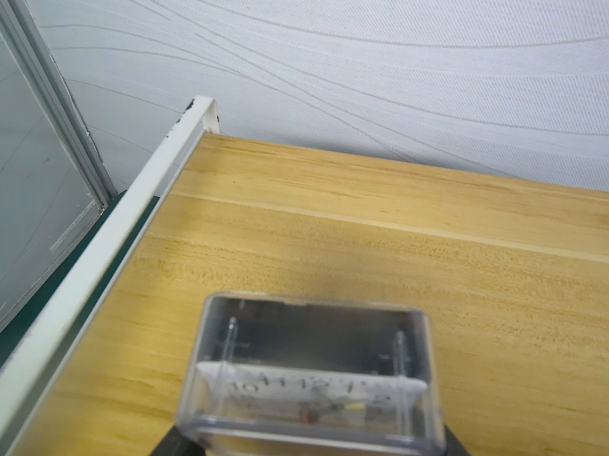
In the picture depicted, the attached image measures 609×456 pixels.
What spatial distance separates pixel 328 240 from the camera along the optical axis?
0.176m

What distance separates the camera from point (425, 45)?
36.2 centimetres

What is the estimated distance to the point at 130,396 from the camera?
120mm

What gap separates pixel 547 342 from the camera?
0.485 feet

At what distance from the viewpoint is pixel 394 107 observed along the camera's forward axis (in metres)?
0.417

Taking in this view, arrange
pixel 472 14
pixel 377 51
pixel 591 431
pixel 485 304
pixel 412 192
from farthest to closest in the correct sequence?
1. pixel 377 51
2. pixel 472 14
3. pixel 412 192
4. pixel 485 304
5. pixel 591 431

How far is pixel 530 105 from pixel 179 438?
0.439 meters

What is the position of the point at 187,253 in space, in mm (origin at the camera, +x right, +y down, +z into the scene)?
(-58, 12, 165)

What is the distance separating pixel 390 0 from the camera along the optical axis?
0.344 meters

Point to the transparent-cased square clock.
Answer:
[314,383]

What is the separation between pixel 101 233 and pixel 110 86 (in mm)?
464

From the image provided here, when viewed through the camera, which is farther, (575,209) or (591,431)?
(575,209)

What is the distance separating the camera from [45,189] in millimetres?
548

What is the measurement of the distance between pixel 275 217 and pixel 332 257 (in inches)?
1.53

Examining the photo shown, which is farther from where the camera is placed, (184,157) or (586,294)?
(184,157)

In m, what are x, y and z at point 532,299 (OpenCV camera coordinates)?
(0.110, 0.033, 0.162)

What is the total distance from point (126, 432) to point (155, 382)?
17 millimetres

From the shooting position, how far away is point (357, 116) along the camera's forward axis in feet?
1.438
